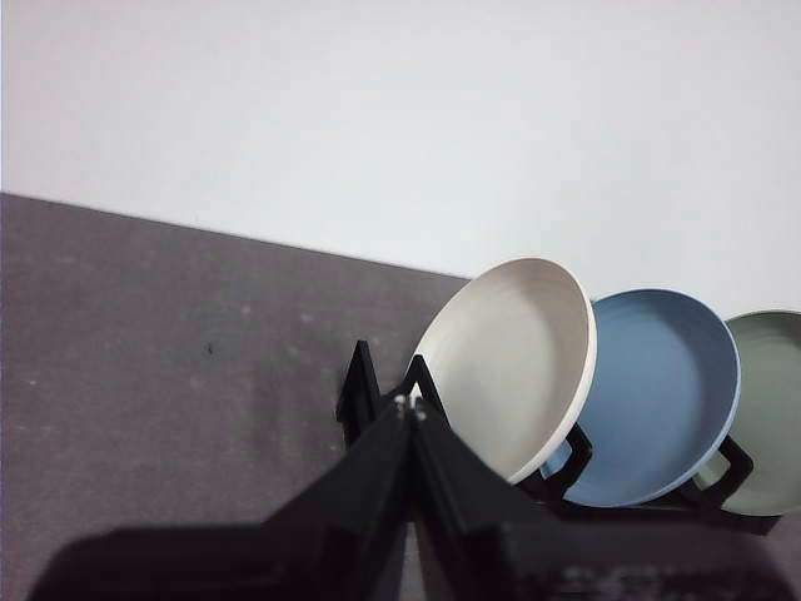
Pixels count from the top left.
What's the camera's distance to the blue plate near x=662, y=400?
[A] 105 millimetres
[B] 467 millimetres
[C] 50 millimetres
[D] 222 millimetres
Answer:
[B]
